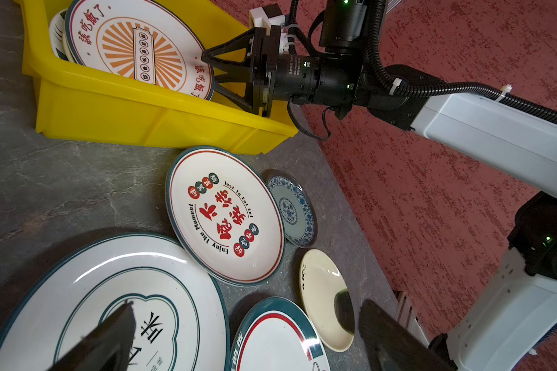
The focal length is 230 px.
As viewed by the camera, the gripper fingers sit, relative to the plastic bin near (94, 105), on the right.
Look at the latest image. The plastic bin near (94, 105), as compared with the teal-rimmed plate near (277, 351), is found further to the left in the image.
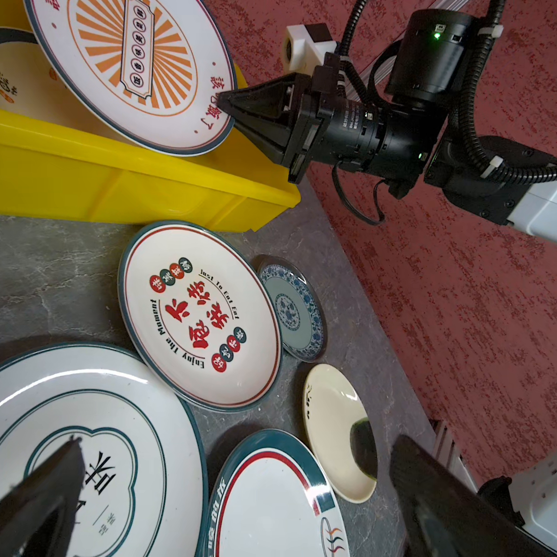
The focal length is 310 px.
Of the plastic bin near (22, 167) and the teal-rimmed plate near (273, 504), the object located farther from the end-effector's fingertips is the teal-rimmed plate.
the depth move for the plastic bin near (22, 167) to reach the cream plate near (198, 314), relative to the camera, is farther
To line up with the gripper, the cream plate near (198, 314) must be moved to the right in this image.
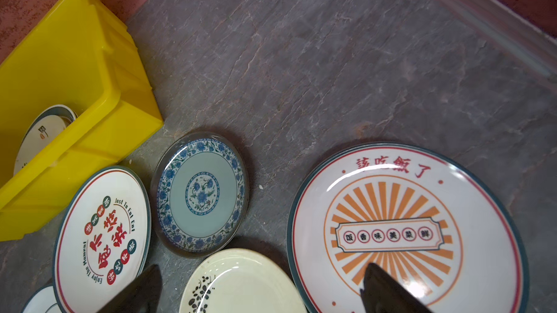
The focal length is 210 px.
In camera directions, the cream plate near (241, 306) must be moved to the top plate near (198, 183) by 6.2 cm to the left, 12.5 cm up and 4.9 cm forward.
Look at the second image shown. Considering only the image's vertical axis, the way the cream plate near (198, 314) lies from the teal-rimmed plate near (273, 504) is up.
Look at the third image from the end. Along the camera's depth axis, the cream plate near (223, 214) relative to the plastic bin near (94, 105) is farther.
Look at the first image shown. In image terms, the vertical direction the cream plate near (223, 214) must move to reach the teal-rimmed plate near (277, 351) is down.
